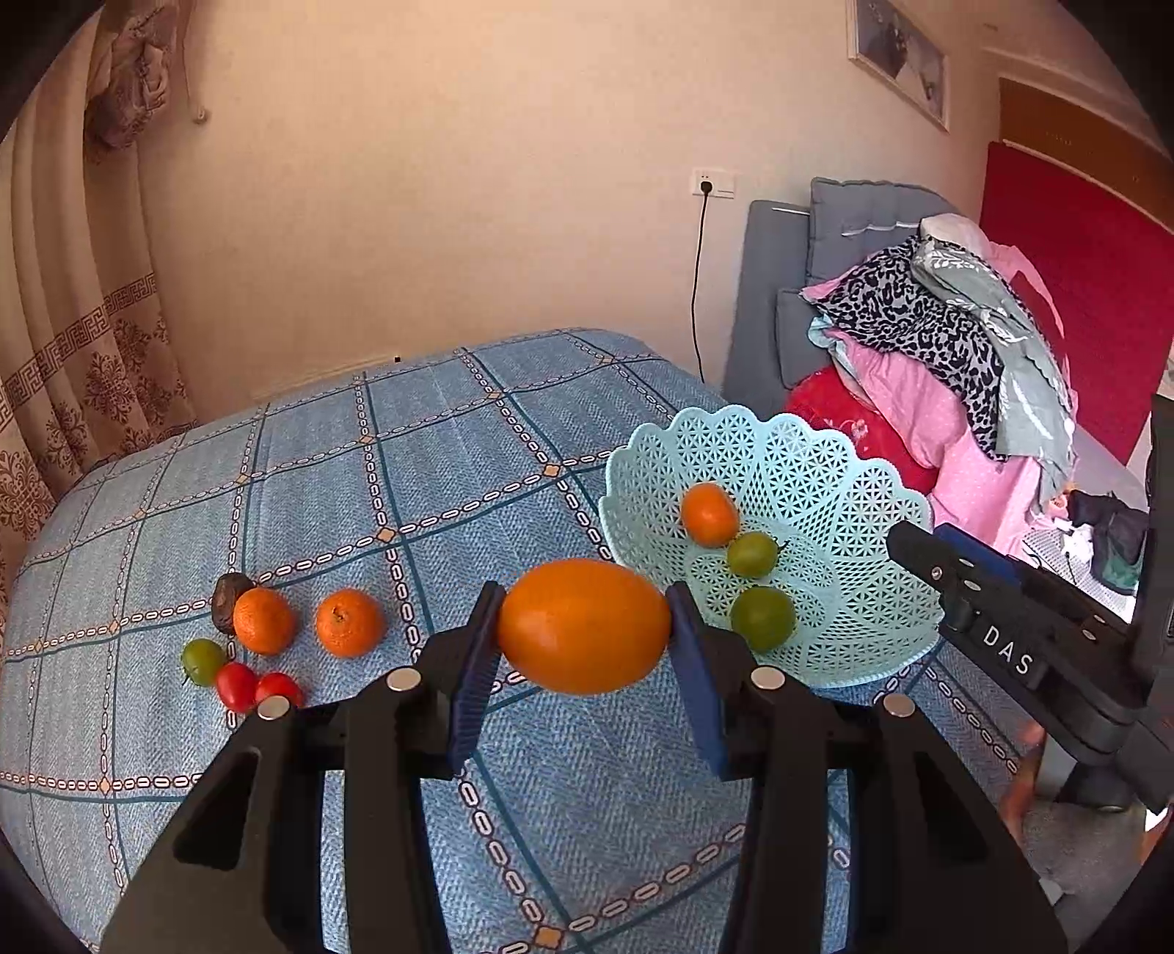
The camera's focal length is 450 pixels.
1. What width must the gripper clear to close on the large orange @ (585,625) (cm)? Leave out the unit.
4.2
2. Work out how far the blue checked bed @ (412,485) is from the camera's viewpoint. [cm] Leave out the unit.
32.5
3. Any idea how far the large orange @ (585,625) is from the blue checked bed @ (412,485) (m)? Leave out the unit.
0.261
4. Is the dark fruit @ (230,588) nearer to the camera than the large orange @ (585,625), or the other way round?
large orange
